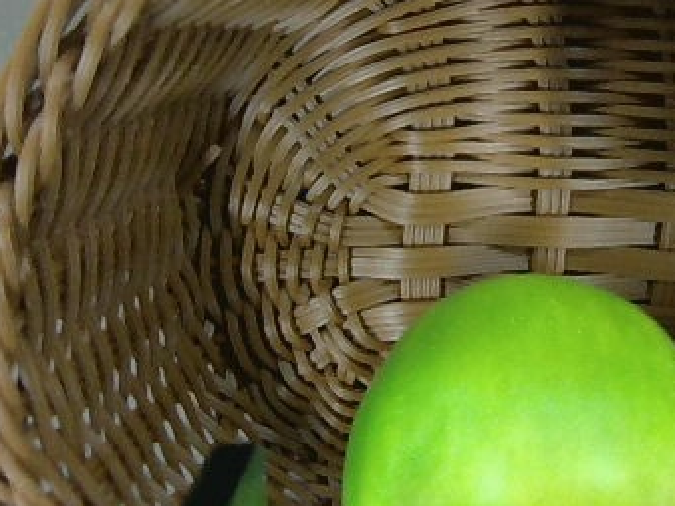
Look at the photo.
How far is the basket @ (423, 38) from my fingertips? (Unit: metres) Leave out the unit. 0.107
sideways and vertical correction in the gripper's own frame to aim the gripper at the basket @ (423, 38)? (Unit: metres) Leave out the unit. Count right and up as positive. -0.024, 0.072
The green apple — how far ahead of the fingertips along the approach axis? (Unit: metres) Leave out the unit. 0.011
